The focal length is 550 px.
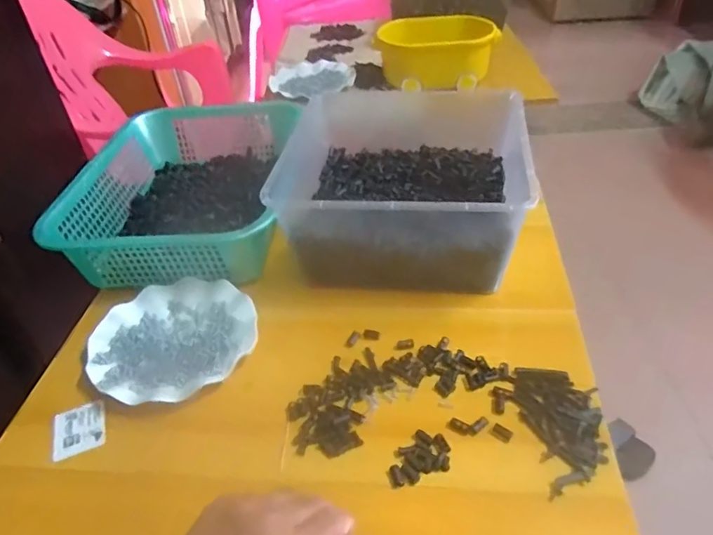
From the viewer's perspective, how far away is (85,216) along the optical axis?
74.2 cm

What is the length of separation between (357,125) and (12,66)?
606mm

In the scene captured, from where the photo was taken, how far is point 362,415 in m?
0.537

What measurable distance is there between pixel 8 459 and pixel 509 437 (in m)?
0.491

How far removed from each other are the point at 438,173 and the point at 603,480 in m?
0.446

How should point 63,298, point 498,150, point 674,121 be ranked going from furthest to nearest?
point 674,121 > point 63,298 > point 498,150

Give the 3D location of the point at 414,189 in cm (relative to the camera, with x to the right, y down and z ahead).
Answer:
(7.9, -10.6, 74.5)

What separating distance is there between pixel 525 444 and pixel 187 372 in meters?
0.348

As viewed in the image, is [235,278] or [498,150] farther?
[498,150]

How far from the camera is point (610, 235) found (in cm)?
145.6

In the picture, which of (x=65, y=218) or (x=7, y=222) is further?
(x=7, y=222)

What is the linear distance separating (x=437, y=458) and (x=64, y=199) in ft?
1.862

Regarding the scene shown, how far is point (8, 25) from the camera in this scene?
0.845m

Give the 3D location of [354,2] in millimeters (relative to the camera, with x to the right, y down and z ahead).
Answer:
(-9, -998, 2065)

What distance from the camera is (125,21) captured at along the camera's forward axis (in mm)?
1662

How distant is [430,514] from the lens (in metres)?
0.461

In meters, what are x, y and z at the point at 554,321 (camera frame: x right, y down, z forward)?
(0.223, 0.061, 0.616)

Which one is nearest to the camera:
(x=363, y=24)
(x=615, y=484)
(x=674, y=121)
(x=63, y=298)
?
(x=615, y=484)

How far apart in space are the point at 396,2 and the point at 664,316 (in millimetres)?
1008

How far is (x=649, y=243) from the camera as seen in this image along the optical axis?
1.410m

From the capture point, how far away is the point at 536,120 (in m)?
2.096

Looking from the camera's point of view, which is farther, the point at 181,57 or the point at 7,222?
the point at 181,57

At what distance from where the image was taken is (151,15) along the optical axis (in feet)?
5.922
